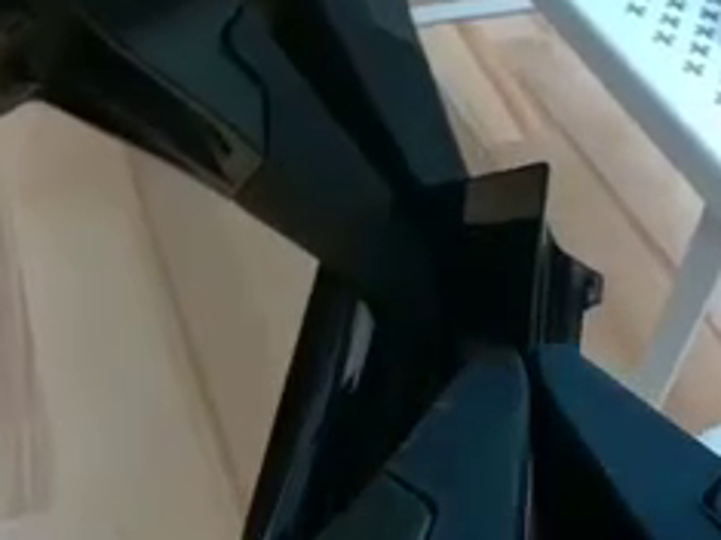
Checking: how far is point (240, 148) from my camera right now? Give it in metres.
Around 0.135 metres.
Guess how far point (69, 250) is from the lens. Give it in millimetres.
Depth: 429 millimetres.
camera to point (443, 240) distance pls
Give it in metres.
It's 0.138 metres away.
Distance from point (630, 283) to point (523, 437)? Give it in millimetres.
Close to 369 millimetres.
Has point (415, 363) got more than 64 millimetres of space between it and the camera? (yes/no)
Yes
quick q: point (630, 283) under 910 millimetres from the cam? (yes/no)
Yes
